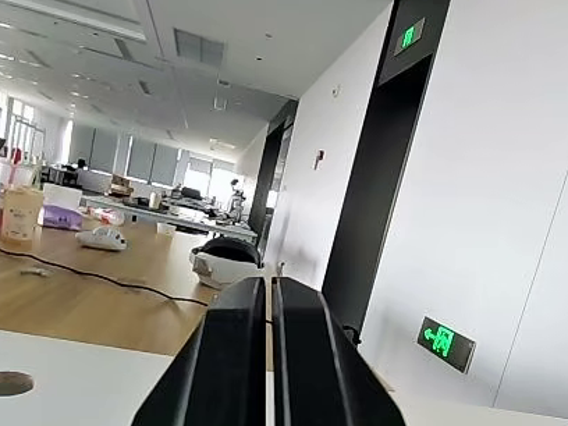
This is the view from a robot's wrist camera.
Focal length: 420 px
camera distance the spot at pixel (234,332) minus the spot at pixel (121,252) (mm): -997
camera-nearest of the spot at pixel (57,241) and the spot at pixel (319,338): spot at pixel (319,338)
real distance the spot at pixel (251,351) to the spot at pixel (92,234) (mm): 1110
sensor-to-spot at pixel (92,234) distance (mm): 1066
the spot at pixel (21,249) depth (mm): 871
